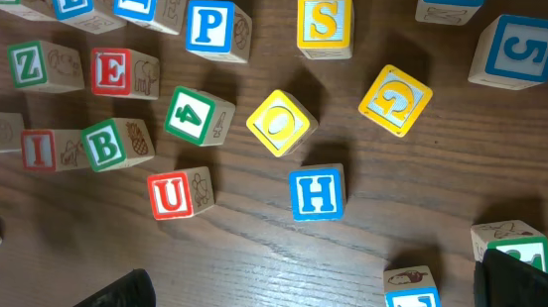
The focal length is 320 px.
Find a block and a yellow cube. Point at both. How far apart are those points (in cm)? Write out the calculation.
Block: pixel (281, 123), depth ≈ 19.0 cm
Yellow cube: pixel (398, 96), depth ≈ 17.5 cm
Gap in the image plane ≈ 6.6 cm
Depth gap = 19.0 − 17.5 = 1.5 cm
Straight-line distance = √(gap in the image plane² + depth gap²) = √(6.6² + 1.5²) = 6.8 cm
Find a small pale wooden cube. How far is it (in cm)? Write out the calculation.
Location: (7, 125)
Edge pixels: (7, 113), (7, 152)
Apparent size = 152 − 113 = 39 px
Actual size ≈ 3.1 cm
Depth = focal length × actual size ÷ apparent size = 320 × 3.1 ÷ 39 = 25.4 cm
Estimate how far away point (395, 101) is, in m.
0.176
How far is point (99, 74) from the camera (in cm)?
21.2
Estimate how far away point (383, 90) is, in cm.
17.7
